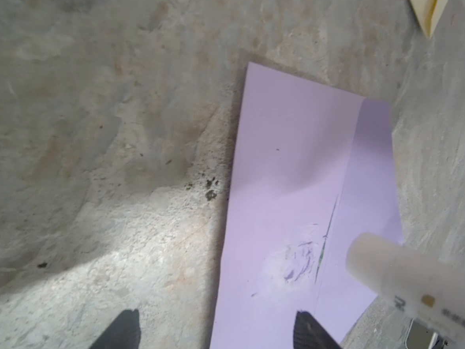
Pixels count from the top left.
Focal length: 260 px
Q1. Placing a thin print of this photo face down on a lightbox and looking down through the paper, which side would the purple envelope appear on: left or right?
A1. left

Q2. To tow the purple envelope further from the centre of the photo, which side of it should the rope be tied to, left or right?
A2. right

